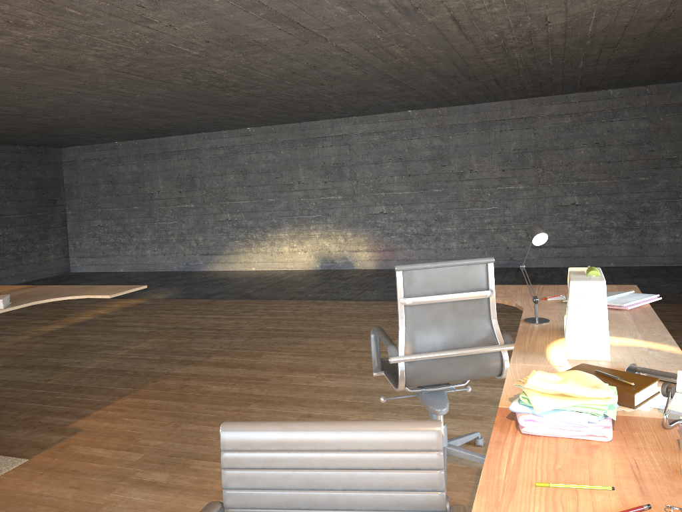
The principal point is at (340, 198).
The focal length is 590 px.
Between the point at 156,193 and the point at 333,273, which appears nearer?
the point at 333,273

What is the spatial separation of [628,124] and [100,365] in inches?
298

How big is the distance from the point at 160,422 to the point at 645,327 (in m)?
2.75

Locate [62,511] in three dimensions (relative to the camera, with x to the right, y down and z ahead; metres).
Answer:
(-1.24, 1.39, 2.61)

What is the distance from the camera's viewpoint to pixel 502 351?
8.24 feet

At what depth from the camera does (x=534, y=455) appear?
4.31 ft

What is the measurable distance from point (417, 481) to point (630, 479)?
0.43 meters

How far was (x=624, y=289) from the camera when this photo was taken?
305 centimetres

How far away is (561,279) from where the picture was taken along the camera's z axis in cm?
794

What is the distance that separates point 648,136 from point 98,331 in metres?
7.68

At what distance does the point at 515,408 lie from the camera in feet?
4.79

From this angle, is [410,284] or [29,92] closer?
[410,284]

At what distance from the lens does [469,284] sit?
255cm

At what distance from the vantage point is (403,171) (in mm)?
9724

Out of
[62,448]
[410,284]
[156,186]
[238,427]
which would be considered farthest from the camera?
[156,186]

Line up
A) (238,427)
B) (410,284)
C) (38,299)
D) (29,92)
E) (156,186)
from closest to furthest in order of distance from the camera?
(238,427) < (410,284) < (38,299) < (29,92) < (156,186)

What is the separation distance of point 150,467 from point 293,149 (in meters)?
7.74

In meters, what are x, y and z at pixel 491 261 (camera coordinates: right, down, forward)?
(0.65, 0.27, 2.55)

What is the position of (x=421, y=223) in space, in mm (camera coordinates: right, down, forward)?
(1319, 408, 9660)

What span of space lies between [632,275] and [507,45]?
4295mm

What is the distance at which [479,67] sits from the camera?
6.17 metres

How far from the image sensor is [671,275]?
25.3 feet

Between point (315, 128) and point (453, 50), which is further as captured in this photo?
point (315, 128)
